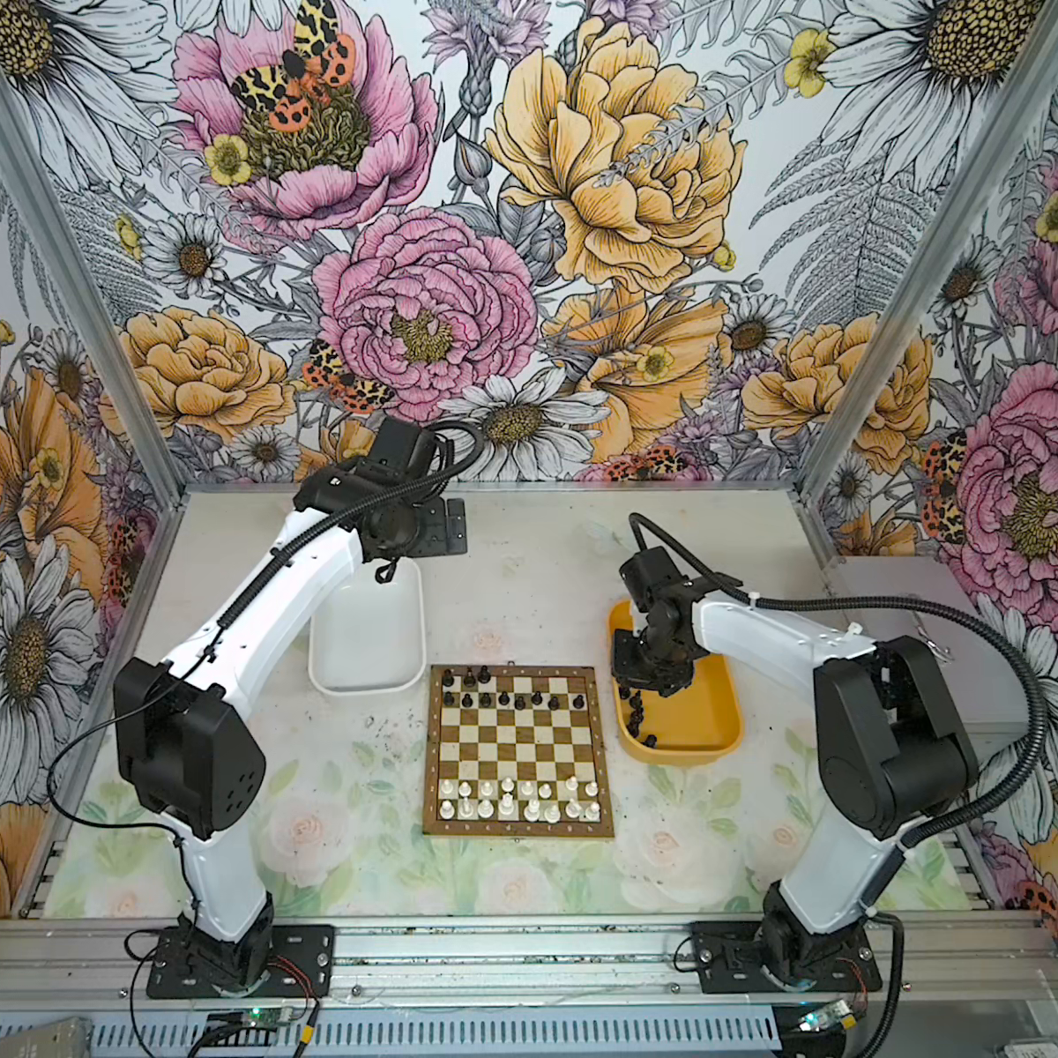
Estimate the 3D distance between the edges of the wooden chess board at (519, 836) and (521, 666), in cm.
23.5
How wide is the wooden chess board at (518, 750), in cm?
24.1
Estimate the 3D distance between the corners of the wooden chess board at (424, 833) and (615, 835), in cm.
23.9
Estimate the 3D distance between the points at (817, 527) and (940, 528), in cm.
29.7
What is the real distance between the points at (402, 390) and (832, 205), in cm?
67.5
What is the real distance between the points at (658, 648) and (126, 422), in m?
0.921
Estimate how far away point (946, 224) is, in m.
0.903
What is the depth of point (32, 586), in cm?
88.1
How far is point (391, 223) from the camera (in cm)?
92.7
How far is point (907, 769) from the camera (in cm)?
49.1
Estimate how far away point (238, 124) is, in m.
0.837
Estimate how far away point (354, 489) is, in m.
0.594
